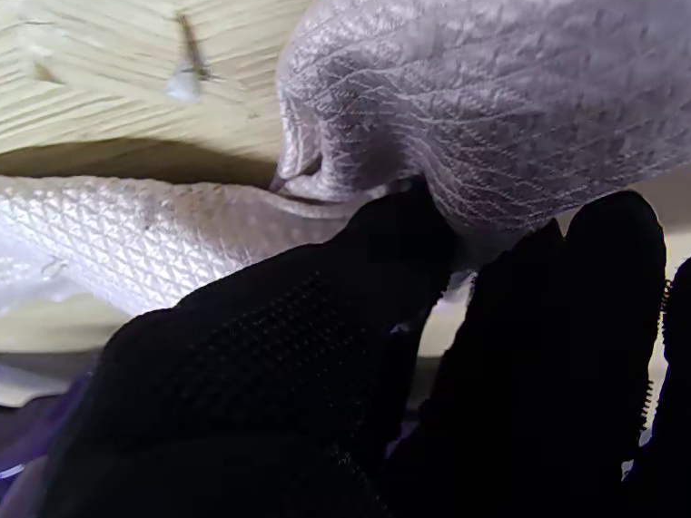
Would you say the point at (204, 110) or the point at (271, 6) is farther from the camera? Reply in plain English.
Between the point at (271, 6) and the point at (204, 110), the one that lies farther from the camera is the point at (204, 110).
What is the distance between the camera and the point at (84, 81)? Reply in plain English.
As far as I can tell, the point at (84, 81) is 10cm from the camera.
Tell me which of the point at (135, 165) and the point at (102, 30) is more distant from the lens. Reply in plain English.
In this photo, of the point at (135, 165) and the point at (102, 30), the more distant one is the point at (135, 165).
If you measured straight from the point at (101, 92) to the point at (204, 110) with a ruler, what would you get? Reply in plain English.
The estimated distance from the point at (204, 110) to the point at (101, 92) is 2cm.
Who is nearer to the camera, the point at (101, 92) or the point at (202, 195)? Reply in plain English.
Measured from the camera, the closer of the point at (101, 92) and the point at (202, 195) is the point at (101, 92).
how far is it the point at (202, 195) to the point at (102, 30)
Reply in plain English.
The vector from the point at (202, 195) to the point at (102, 30) has a length of 4cm.
